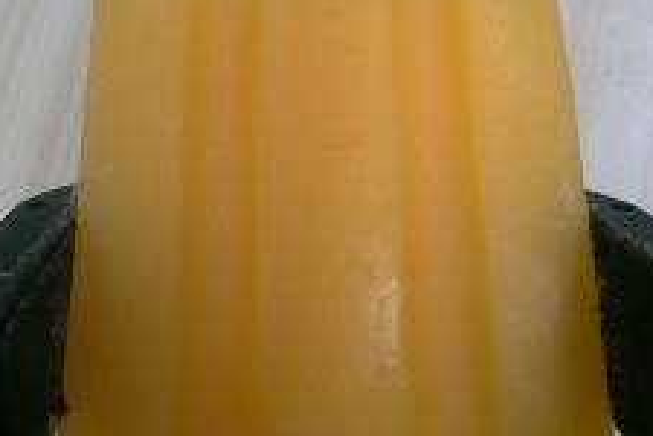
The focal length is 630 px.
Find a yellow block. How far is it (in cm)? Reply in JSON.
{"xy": [338, 373], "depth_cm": 7.5}
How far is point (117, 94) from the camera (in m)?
0.083
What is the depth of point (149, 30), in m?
0.085
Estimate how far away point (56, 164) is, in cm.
24.9
